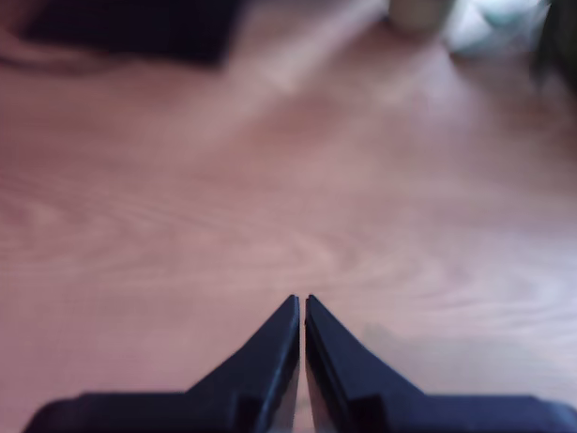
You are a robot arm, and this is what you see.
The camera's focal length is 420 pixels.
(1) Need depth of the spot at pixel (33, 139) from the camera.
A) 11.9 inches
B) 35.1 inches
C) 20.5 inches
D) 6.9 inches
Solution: A) 11.9 inches
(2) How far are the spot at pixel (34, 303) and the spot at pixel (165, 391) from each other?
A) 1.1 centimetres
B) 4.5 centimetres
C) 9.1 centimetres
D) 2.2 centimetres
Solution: C) 9.1 centimetres
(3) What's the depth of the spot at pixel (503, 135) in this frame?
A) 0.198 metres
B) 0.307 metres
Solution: B) 0.307 metres
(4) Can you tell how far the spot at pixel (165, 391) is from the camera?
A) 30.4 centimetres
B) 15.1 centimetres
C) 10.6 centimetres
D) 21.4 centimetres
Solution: D) 21.4 centimetres
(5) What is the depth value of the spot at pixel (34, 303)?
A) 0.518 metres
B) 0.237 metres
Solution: B) 0.237 metres
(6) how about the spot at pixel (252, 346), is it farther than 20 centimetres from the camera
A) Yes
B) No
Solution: B) No
